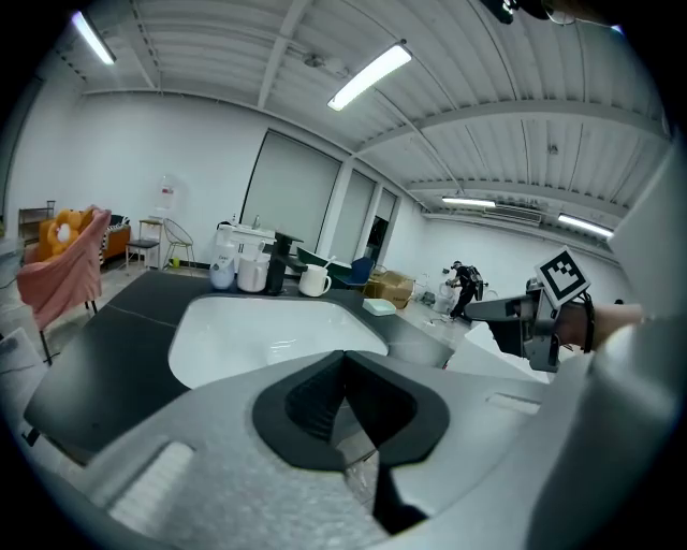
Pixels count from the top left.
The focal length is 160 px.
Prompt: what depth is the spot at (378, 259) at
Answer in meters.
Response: The depth of the spot at (378, 259) is 4.42 m.

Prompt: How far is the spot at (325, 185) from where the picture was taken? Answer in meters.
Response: The distance between the camera and the spot at (325, 185) comes out to 3.03 m.

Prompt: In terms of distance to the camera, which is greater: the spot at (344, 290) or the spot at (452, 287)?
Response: Comparing how far the spot at (344, 290) and the spot at (452, 287) are from the camera, the farther is the spot at (452, 287).

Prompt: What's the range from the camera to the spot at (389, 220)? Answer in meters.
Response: The camera sees the spot at (389, 220) at a depth of 4.24 m.

